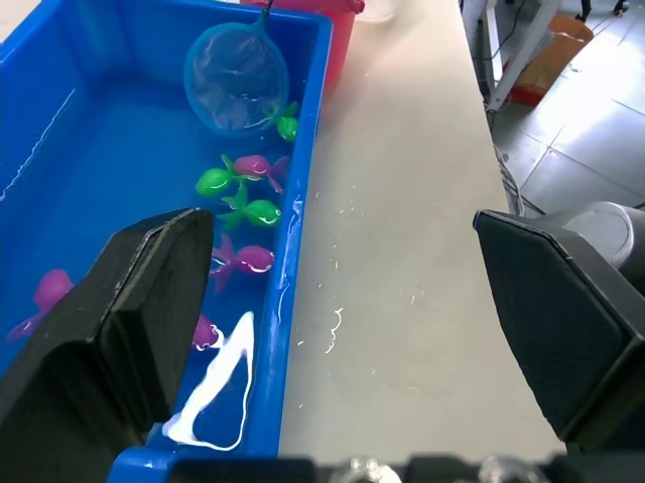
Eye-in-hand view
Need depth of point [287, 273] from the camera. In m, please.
0.176 m

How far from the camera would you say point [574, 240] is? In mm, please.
72 mm

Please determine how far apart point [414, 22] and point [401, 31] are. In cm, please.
3.1 cm

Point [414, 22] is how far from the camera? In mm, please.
469 mm

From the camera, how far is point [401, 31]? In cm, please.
45.4 cm

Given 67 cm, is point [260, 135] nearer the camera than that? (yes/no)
yes

